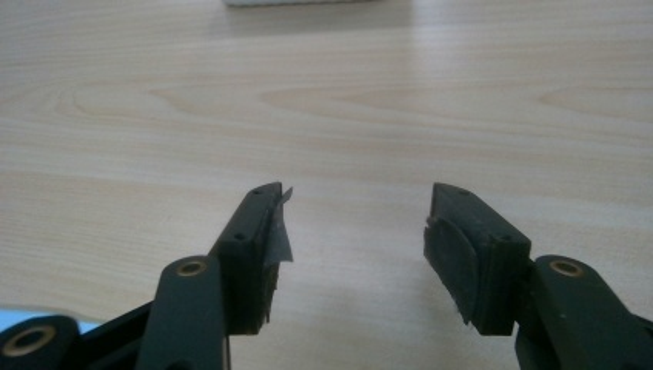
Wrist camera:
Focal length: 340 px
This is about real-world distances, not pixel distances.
line length the point at (498, 191) to the point at (636, 242) = 4.6 centimetres
camera range to the point at (382, 193) = 14.9 centimetres
viewer distance to the point at (636, 242) = 11.6 centimetres
depth of the point at (147, 216) = 17.4 centimetres
range offset the point at (34, 147) behind the point at (498, 191) = 9.0 centimetres
camera depth of the point at (561, 65) = 16.0 centimetres
